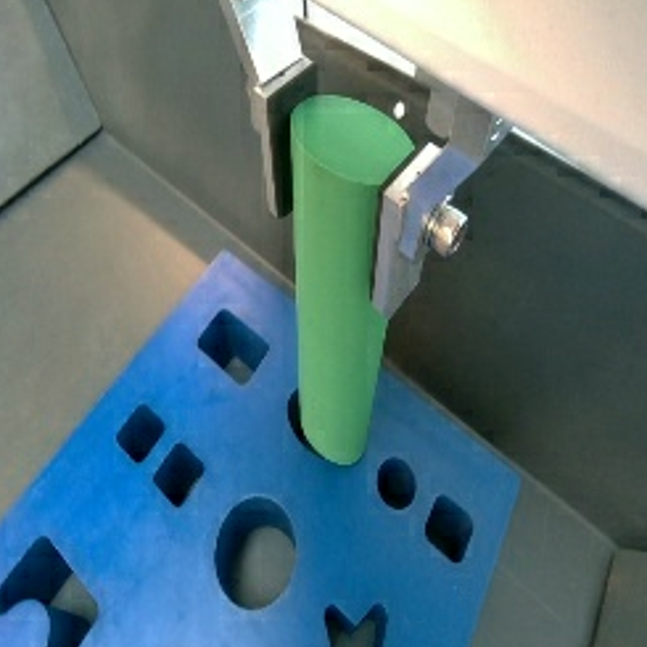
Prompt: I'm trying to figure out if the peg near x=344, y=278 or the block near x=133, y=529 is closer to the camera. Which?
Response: The peg

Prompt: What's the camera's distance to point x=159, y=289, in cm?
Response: 35.4 centimeters

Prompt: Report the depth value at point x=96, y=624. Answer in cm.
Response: 20.1 centimeters

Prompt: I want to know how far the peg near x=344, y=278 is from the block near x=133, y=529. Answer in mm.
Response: 166 millimeters

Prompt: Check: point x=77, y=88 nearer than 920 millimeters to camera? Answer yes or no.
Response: Yes

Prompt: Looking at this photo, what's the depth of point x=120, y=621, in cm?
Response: 20.2 centimeters

